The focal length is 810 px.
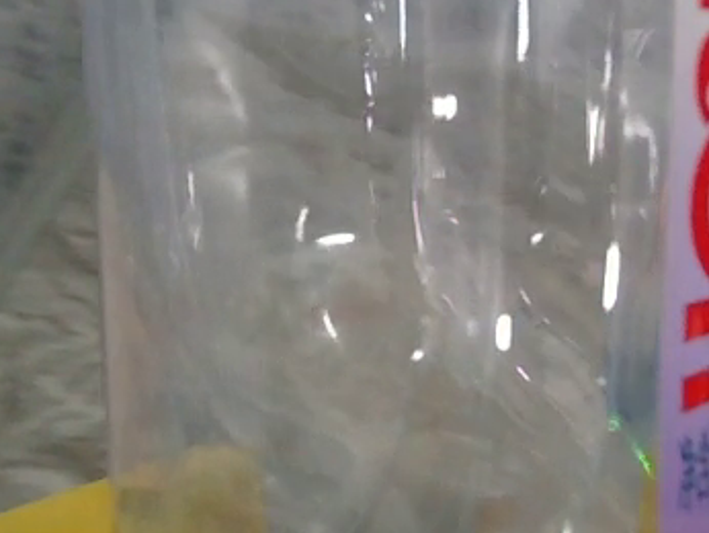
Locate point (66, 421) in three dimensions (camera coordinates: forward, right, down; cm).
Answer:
(48.6, -16.3, 8.7)

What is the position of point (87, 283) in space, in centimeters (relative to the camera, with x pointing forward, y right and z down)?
(53.5, -16.9, 1.0)

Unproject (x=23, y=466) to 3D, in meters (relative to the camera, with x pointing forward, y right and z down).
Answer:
(0.474, -0.181, 0.109)

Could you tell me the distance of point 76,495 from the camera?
8.2cm

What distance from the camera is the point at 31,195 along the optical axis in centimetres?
58.2

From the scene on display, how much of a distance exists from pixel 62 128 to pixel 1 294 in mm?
150

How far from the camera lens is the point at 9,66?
587 mm

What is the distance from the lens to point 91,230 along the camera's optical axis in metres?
0.555

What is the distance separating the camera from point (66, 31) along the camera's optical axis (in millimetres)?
641

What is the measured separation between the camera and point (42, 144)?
62.3 cm

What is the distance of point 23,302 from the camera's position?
20.80 inches

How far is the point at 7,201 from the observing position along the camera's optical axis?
600 millimetres

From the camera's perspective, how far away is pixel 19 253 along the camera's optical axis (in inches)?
21.69
